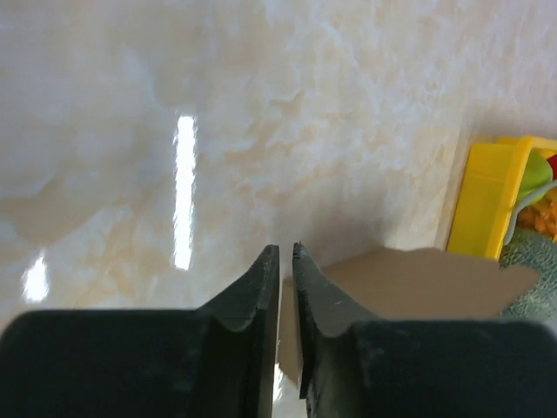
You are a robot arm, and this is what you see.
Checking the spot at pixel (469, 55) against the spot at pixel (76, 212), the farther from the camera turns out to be the spot at pixel (469, 55).
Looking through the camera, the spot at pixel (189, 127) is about 18.2 centimeters away.
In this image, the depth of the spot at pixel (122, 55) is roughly 15.3 centimeters.
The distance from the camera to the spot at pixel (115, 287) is 18.1 centimeters.
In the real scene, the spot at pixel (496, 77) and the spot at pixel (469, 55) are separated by 7.9 centimeters, point to point.
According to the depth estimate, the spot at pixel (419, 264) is 28.5 centimeters from the camera.
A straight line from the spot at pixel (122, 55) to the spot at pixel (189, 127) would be 4.5 centimeters long.
